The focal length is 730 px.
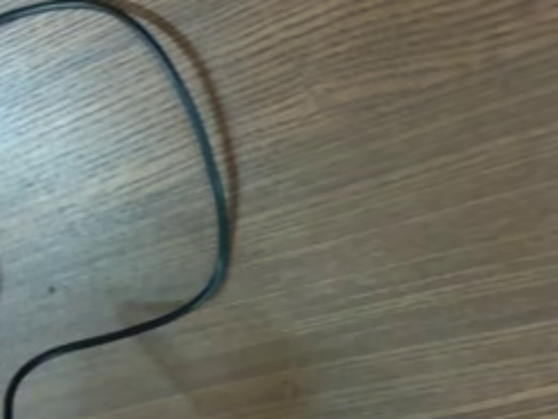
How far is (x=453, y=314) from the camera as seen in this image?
0.868ft

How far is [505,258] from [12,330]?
204 millimetres

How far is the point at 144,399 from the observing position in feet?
1.001

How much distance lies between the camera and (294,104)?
255 millimetres

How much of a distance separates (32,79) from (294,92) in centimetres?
10.0

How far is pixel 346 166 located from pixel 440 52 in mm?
50

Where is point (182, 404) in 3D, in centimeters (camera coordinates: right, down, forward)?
(-4.0, 8.2, 30.2)

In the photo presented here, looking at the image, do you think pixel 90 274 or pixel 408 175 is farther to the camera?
pixel 90 274

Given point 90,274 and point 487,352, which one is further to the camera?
point 90,274

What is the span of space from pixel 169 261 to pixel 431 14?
5.20 inches

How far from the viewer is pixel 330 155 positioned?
0.845ft

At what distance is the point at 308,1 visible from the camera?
0.244m

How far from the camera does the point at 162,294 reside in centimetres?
28.8

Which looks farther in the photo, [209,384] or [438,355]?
[209,384]

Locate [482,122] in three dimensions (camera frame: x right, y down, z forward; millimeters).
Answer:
(68, -29, 243)

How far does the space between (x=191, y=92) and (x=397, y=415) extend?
14.6cm

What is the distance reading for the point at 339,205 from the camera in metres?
0.262

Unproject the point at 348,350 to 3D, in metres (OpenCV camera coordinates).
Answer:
(0.027, 0.055, 0.278)

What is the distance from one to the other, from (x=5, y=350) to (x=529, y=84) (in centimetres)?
23.7

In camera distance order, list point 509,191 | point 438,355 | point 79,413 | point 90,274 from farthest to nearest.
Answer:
point 79,413, point 90,274, point 438,355, point 509,191

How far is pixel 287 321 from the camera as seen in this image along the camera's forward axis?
280 millimetres

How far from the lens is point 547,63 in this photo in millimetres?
234

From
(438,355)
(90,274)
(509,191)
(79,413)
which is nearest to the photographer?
(509,191)
